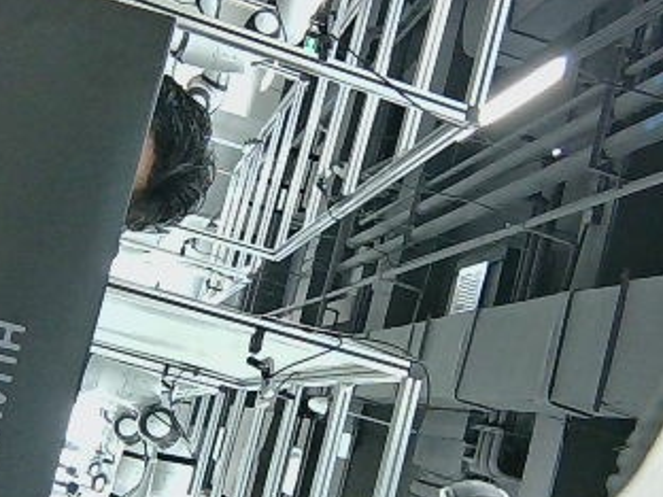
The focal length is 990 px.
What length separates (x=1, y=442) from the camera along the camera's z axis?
0.591m

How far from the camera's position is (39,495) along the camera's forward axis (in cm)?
59.4

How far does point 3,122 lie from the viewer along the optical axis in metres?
0.608

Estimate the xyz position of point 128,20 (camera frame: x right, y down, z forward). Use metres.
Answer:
(-0.129, -0.144, 0.630)

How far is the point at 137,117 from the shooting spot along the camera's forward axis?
0.627m

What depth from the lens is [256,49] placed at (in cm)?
233.6

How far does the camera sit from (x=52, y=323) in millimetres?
603

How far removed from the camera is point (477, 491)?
198mm

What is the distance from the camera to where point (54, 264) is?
60.7cm

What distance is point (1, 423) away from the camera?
23.29 inches
